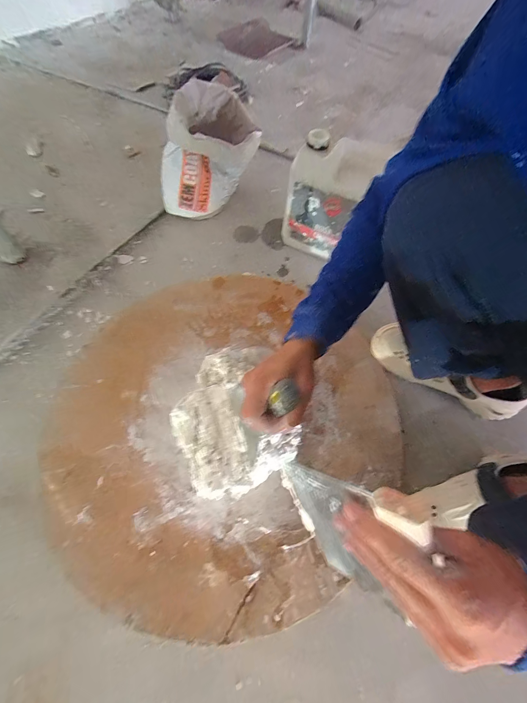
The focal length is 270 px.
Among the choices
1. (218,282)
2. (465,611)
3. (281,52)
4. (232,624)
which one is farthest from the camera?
(281,52)

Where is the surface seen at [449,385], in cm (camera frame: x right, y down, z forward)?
(32.0, 5.9, 45.9)

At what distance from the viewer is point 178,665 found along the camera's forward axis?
1.115ft

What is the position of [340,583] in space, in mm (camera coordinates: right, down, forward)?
(105, 316, 363)

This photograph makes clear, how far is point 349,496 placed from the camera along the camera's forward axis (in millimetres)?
197

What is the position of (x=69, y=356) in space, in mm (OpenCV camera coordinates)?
(-377, 9, 518)

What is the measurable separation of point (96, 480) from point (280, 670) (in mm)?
354

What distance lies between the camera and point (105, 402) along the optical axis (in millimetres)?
455

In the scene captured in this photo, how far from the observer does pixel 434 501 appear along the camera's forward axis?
1.258 ft

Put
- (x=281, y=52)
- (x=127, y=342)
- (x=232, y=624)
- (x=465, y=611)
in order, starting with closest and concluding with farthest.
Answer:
(x=465, y=611), (x=232, y=624), (x=127, y=342), (x=281, y=52)

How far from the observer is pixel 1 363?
498mm

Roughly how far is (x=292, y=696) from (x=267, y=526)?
0.605 ft

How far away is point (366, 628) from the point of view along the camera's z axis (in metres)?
0.362

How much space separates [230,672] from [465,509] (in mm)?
371

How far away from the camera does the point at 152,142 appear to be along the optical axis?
0.822 metres

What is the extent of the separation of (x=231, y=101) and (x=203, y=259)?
1.434ft

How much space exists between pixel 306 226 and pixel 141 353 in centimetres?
44.0

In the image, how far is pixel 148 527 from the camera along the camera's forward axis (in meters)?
0.385

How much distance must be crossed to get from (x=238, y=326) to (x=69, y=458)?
1.169 ft

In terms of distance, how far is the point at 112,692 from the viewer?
32.5 cm

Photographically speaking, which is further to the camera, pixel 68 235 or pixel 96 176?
pixel 96 176

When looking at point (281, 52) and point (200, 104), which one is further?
point (281, 52)

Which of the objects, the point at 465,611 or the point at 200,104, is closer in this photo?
the point at 465,611
